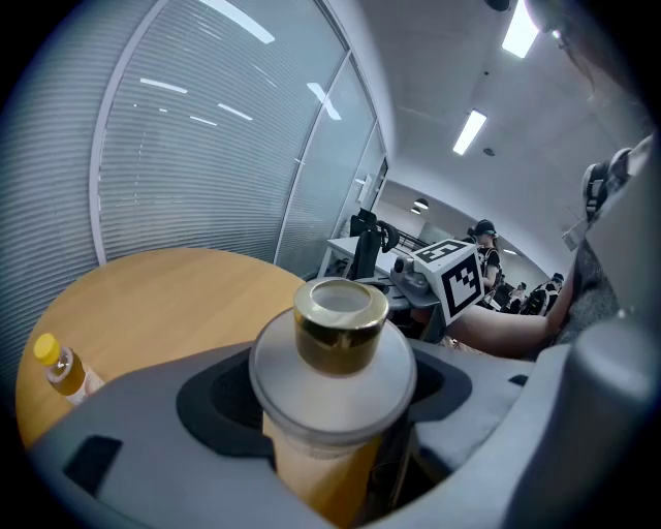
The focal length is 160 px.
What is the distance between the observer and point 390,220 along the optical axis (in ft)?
16.00

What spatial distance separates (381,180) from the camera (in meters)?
3.47

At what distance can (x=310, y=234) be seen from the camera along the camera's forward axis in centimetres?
167.4

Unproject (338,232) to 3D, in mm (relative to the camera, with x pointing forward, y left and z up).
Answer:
(2380, -129, 489)

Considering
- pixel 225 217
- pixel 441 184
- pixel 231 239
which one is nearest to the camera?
pixel 225 217

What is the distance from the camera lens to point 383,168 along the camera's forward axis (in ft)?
10.14

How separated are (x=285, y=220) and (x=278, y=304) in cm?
85.3

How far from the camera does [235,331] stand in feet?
1.14

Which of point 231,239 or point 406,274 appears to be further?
point 231,239

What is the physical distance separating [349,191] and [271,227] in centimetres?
135.9

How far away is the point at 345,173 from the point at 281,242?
1.12m

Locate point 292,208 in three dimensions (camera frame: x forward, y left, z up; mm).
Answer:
(1201, 299, 456)

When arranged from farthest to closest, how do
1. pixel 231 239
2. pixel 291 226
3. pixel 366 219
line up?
pixel 366 219 → pixel 291 226 → pixel 231 239

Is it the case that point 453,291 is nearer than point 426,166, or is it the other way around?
point 453,291

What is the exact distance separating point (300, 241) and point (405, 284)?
57.43 inches

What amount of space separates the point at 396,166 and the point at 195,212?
4.15 metres

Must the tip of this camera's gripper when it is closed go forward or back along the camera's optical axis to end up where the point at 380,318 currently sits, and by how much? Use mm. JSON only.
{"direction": "back", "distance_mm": 36}

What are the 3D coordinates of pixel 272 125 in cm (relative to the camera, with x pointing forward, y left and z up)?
(66.5, 31.9, 77.0)

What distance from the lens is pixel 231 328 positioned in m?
0.35

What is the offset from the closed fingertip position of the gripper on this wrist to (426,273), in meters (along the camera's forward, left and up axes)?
(0.048, -0.099, 0.044)

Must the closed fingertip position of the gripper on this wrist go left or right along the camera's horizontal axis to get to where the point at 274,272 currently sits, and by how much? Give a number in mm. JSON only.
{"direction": "left", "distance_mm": 256}

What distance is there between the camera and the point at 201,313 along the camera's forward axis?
34.3 centimetres

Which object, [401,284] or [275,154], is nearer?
[401,284]

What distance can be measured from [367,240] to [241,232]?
75.1 centimetres

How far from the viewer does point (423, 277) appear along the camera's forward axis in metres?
0.16

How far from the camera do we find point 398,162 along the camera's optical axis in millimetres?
3259

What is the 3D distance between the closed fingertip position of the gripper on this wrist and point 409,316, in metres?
0.10
